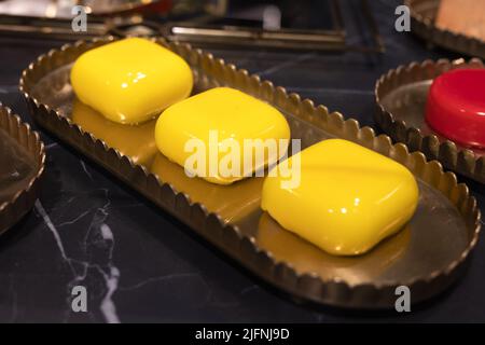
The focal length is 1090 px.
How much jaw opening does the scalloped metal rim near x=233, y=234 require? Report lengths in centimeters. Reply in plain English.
The real width of the scalloped metal rim near x=233, y=234 is roughly 9.2 cm.
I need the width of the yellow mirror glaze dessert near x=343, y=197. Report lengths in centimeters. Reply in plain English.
A grasp on the yellow mirror glaze dessert near x=343, y=197 requires a jaw opening of about 7.9 cm.
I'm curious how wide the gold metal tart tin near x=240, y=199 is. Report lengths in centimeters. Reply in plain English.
Width-wise, the gold metal tart tin near x=240, y=199 comes in at 9.2 cm.
